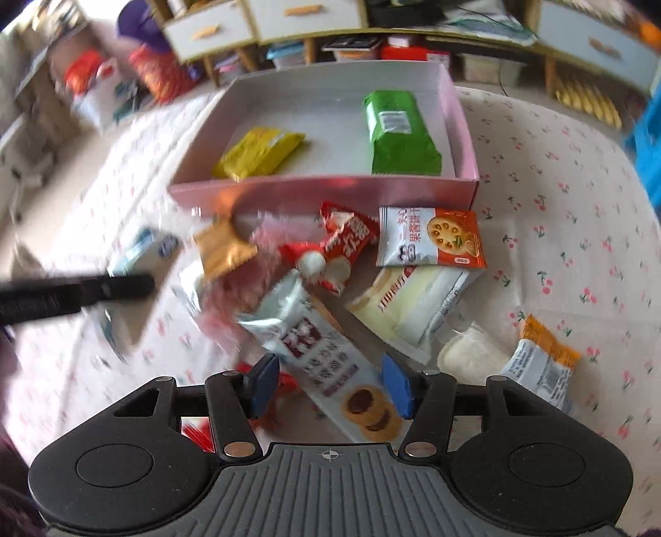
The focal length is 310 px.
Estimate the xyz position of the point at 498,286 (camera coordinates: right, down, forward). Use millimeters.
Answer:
(117, 1, 194)

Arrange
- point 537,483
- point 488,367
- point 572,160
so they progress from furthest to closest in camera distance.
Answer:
point 572,160, point 488,367, point 537,483

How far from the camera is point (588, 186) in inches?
8.40

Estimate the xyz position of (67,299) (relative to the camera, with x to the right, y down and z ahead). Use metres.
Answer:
(-0.116, 0.007, 0.099)

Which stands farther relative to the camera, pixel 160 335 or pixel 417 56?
pixel 417 56

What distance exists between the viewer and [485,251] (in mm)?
207

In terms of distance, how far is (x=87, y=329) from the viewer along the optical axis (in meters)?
0.244

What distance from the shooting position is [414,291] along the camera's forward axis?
190mm

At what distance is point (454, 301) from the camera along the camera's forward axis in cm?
18.6

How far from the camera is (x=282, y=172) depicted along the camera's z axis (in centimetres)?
27.4

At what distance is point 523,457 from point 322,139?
1.006 ft

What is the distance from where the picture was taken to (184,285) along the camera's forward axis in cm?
21.8

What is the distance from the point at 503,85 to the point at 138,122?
1064 mm

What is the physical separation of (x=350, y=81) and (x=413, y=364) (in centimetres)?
31.0

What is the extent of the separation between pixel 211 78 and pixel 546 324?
1.425 metres

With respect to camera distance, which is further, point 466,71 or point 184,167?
point 466,71

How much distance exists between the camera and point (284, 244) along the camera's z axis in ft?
0.662

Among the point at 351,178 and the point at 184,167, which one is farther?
the point at 184,167

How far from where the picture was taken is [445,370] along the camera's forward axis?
6.55 inches

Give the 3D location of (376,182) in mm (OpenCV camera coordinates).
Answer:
(30, -69, 200)

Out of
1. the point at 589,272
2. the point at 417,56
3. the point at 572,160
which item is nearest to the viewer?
the point at 589,272

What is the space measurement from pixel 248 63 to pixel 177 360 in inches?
46.86

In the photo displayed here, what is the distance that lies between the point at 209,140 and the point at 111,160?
267 millimetres
